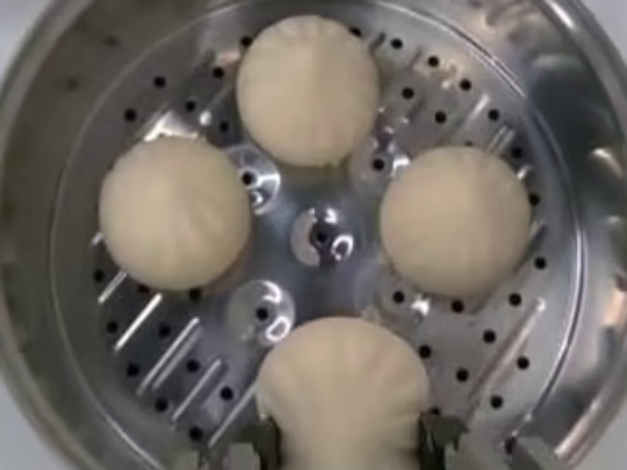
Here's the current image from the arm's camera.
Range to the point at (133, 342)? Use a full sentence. The distance from the camera to the point at (133, 342) is 325 mm.
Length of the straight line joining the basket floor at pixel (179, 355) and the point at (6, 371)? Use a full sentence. Measured point to point, the basket floor at pixel (179, 355) and the point at (6, 371) are 94 mm apart.
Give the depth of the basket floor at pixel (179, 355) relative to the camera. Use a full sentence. The camera is separated from the basket floor at pixel (179, 355) by 325 mm.
